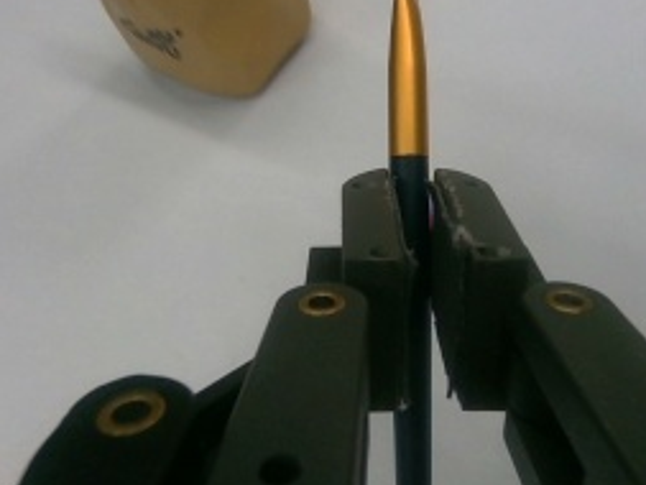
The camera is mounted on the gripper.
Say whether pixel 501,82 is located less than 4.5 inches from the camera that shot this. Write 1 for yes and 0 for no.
0
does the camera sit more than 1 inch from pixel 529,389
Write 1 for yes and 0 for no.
1
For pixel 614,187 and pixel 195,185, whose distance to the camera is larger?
pixel 195,185
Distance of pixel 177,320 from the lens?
approx. 7.8 inches
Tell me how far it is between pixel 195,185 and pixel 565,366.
approx. 7.4 inches
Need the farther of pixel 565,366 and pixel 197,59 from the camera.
pixel 197,59
